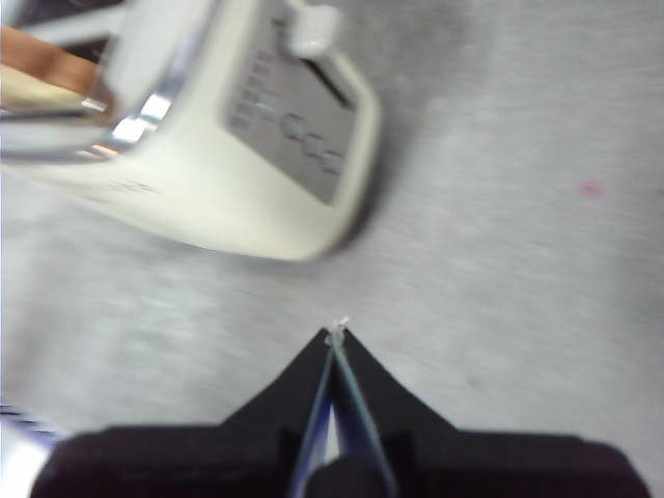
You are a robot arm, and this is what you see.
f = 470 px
Question: How far are the fingers' ends from the toaster located at (x=223, y=145) (centimetres)? No need to be exact. Number only.
Answer: 14

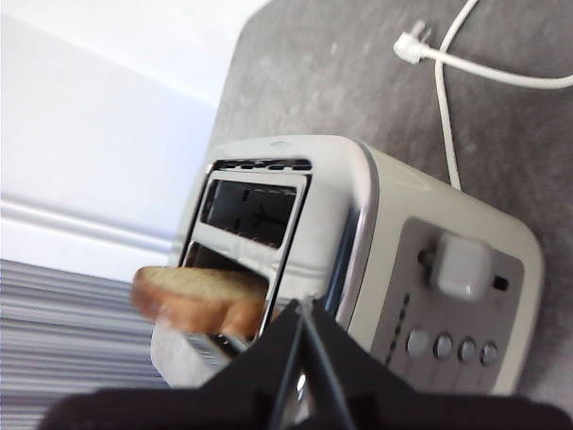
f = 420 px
Question: How far are the fingers' ends from the button (centimetres)? No need to be exact. Number only.
Answer: 12

